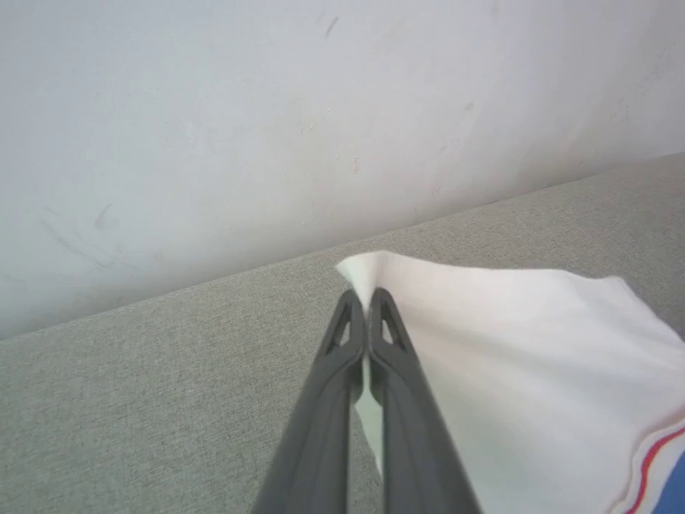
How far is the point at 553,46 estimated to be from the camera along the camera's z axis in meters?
0.311

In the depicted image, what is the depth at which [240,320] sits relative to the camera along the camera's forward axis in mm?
249

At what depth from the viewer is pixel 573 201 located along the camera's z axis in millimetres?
338

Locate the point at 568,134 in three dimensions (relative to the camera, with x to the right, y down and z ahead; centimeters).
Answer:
(28.9, -15.7, 41.9)

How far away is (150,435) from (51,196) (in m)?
0.220

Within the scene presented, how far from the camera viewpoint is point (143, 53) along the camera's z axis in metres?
0.235

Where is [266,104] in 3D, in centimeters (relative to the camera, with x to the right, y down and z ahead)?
(-6.1, -12.2, 28.5)

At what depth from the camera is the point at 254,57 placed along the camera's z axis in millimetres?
255

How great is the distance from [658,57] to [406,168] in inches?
12.81

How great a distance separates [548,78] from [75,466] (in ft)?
1.585

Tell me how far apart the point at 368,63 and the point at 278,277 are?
0.609 ft

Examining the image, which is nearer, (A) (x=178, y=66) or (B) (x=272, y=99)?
(A) (x=178, y=66)

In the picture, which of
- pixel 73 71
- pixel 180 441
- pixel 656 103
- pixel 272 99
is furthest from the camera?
pixel 656 103

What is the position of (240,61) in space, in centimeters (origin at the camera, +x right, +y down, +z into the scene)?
(-7.3, -14.0, 25.5)

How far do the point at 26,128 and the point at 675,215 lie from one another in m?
0.571

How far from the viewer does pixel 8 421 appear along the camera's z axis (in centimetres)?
20.8

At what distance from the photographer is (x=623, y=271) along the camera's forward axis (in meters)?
0.271

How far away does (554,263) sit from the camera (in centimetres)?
27.7

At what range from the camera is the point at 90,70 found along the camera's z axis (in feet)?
0.770

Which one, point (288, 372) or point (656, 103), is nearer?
point (288, 372)

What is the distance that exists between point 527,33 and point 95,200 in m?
0.406

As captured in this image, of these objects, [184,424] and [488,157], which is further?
[488,157]

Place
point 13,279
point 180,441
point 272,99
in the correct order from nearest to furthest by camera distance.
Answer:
point 180,441 → point 272,99 → point 13,279
